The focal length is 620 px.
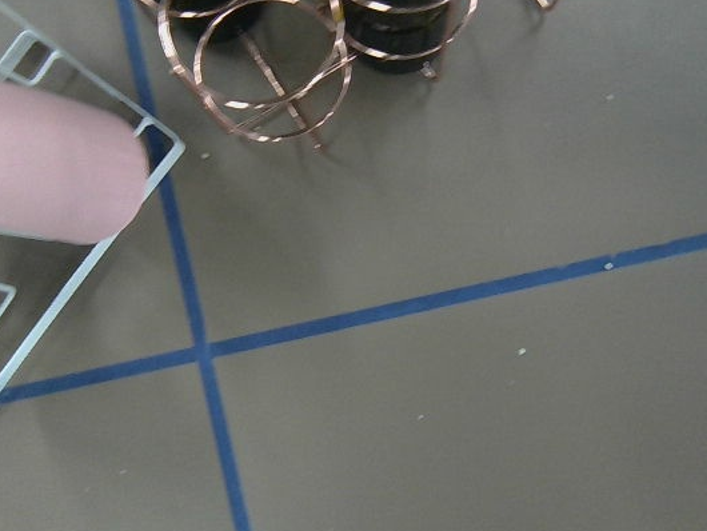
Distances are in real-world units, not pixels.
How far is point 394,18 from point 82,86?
22.1cm

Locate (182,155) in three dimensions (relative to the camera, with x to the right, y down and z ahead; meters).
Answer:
(-0.113, -0.073, 0.405)

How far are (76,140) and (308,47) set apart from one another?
0.18 meters

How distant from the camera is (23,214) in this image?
28.3 centimetres

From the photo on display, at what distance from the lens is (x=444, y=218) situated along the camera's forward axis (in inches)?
15.68

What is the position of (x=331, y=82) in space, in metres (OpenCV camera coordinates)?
(-0.014, -0.121, 0.405)

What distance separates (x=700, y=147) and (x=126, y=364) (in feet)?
1.29

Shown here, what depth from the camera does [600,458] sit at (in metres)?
0.39

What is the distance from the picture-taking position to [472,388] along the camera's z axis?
391 mm

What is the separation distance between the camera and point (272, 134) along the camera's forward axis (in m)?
0.40

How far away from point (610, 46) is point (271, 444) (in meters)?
0.34

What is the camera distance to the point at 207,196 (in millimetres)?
403

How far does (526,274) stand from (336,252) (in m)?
0.12

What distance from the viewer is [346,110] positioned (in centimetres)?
40.4

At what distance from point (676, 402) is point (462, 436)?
5.23 inches

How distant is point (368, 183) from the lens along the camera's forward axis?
40.1 cm

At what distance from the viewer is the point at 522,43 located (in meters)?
0.41

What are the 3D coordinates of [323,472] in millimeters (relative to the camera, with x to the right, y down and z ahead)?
(-19, 130, 390)
